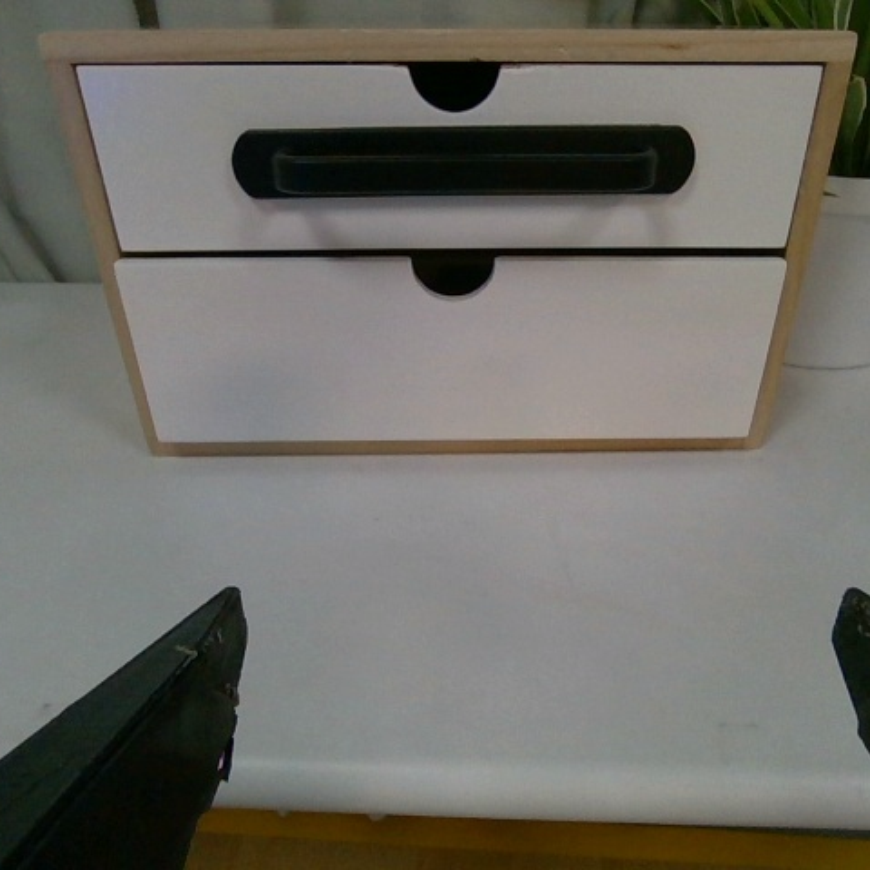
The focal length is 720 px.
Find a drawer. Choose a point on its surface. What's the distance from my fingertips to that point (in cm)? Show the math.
Where the fingertips would meet: at (523, 605), depth ≈ 10.0 cm
Drawer: at (169, 122), depth ≈ 30.9 cm
Ahead = object depth − fingertip depth = 30.9 − 10.0 = 20.9 cm
Right of the fingertips ≈ -13.6 cm
Down from the fingertips ≈ -16.1 cm
Distance = √(ahead² + right² + down²) = √(20.9² + (-13.6)² + (-16.1)²) = 29.7 cm
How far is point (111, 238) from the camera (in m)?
0.335
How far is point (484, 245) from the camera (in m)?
0.338
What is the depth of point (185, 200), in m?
0.325
